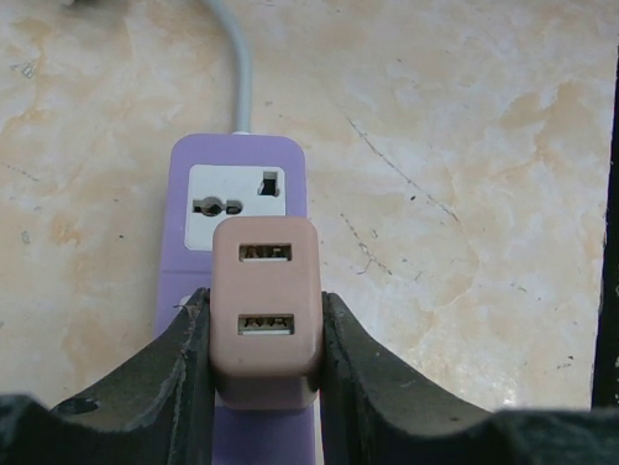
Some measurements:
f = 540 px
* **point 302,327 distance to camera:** 12 cm
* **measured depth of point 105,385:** 8 cm
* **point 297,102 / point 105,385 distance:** 19 cm
